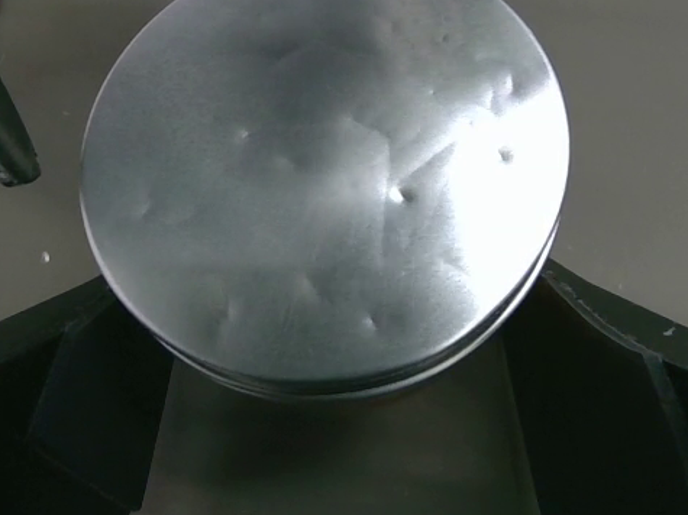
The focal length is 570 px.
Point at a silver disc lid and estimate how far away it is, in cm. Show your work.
Location: (325, 148)
Opposite edges: (83, 167), (567, 167)
Size in pixels = 567 - 83 = 484 px
Actual size: about 7.9 cm
Distance from the camera = focal length * actual size / size in pixels = 570 * 7.9 / 484 = 9.3 cm
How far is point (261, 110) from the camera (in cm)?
9.6
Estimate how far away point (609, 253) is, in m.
0.151
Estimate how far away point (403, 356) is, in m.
0.080
